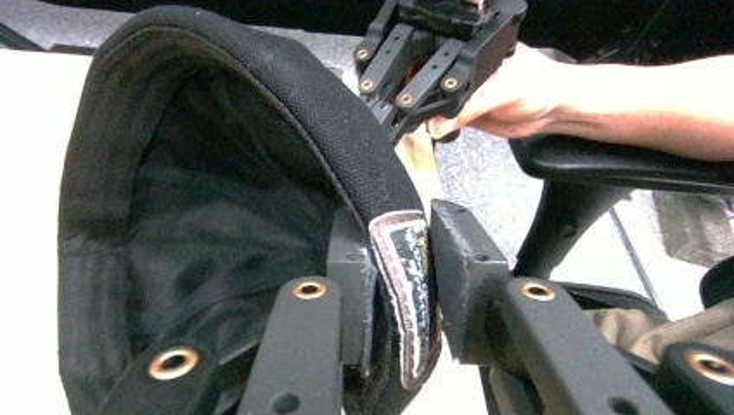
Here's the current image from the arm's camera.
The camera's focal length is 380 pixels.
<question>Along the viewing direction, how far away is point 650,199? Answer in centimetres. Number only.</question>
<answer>136.5</answer>
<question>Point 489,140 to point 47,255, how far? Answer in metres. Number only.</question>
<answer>1.317</answer>
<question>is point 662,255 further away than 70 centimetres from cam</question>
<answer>Yes</answer>
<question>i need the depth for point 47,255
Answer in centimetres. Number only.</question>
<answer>22.5</answer>
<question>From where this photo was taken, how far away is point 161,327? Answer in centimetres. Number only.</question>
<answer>19.5</answer>
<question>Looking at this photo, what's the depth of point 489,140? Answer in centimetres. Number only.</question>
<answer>134.9</answer>
